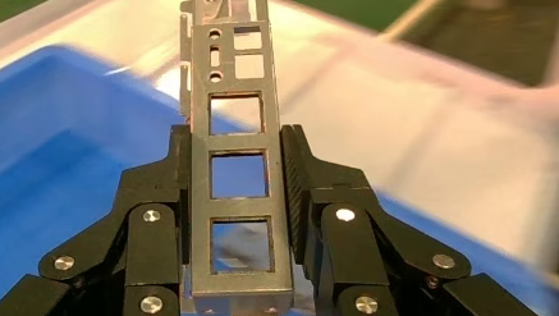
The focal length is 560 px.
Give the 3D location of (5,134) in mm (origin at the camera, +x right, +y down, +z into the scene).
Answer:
(-210, -17, 403)

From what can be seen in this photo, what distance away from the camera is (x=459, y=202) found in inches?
16.60

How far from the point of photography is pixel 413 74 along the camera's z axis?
53.8cm

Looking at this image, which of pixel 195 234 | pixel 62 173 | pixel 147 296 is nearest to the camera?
pixel 147 296

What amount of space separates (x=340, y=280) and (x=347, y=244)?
12 millimetres

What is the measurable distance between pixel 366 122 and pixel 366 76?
6.7 cm

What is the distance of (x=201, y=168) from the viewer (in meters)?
0.163

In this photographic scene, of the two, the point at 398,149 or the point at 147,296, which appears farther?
the point at 398,149

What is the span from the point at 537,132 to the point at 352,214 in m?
0.413

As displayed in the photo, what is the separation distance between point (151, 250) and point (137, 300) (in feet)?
0.050

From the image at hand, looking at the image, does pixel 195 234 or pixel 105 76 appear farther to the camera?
pixel 105 76

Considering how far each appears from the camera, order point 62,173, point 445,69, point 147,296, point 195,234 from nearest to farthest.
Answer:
point 147,296
point 195,234
point 62,173
point 445,69

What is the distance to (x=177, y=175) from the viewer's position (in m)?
0.141

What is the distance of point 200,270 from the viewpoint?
0.488ft

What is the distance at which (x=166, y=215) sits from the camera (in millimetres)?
124

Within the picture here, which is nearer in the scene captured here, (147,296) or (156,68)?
(147,296)

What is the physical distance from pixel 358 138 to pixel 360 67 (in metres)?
0.105

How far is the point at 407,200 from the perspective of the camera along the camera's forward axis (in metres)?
0.416

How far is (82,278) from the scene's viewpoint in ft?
0.340

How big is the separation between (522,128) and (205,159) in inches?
15.57

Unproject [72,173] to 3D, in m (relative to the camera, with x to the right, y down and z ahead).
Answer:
(-0.154, 0.012, 0.398)

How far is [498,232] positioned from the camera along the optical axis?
0.402 m

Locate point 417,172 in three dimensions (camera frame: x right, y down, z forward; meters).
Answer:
(0.103, 0.010, 0.440)
